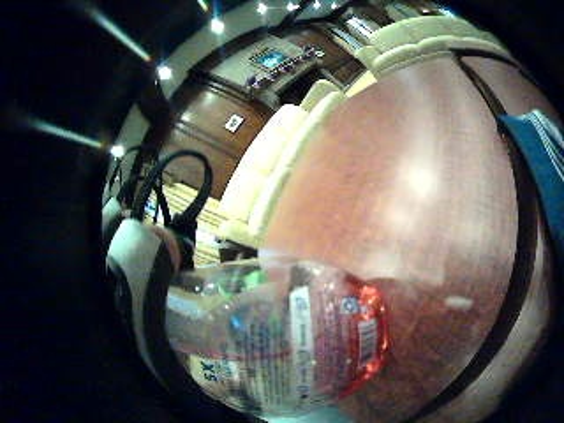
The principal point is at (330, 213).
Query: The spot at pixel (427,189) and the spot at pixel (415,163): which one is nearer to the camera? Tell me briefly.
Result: The spot at pixel (427,189) is closer to the camera.
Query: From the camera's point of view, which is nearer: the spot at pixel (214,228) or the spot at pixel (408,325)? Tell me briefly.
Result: The spot at pixel (408,325) is the nearer one.
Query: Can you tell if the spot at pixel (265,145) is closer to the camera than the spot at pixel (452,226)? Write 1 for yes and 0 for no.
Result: 0
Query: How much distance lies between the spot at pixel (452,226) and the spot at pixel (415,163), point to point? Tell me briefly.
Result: Around 8.2 cm.
